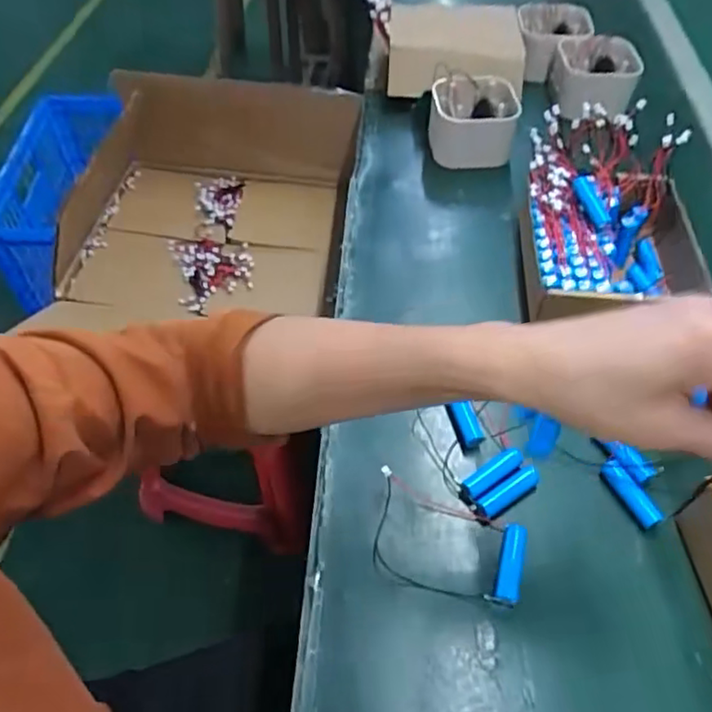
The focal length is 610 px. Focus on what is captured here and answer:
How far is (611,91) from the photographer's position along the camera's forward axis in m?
0.687

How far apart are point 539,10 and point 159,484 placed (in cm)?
91.9

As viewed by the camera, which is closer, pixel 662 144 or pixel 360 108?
pixel 662 144

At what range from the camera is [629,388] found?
0.257 meters

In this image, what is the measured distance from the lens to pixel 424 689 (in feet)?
1.193

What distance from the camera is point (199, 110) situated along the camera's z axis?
785 millimetres

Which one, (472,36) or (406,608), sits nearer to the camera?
(406,608)

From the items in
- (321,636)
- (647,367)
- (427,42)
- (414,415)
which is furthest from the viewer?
(427,42)

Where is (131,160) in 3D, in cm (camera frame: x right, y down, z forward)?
(-31.5, -27.4, 85.8)

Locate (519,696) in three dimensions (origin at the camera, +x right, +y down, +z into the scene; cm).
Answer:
(9.7, 20.3, 36.5)

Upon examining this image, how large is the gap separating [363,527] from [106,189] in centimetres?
67.3

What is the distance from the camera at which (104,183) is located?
0.864 metres

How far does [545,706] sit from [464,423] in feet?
0.604

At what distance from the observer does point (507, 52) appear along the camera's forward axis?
0.701 m

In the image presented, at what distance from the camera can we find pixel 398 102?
2.345ft

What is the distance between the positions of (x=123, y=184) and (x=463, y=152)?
0.482m

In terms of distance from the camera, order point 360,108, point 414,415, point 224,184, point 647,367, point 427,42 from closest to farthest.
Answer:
point 647,367, point 414,415, point 427,42, point 360,108, point 224,184

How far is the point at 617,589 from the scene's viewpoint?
1.310 feet

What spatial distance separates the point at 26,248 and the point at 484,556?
38.17 inches

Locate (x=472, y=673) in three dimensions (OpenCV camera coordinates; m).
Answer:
(0.070, 0.191, 0.369)

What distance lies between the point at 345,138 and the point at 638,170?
0.380 metres

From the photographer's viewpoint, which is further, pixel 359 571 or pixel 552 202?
pixel 552 202

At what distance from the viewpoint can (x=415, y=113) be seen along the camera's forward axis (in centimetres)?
71.0
